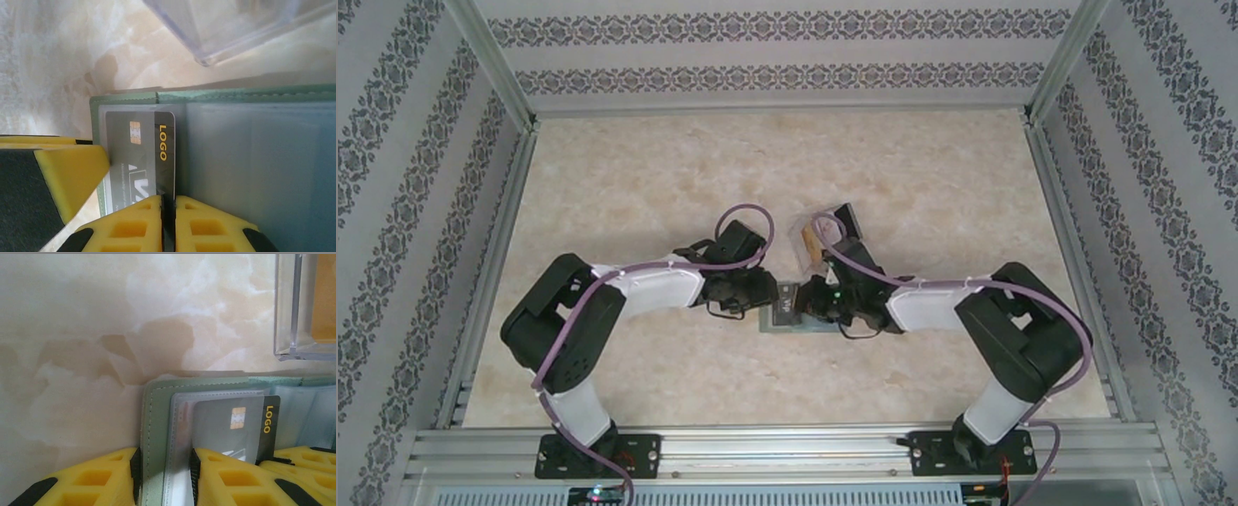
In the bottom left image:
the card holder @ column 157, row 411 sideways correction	0.4 cm left
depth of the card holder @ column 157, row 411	8.6 cm
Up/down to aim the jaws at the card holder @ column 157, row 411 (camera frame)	up
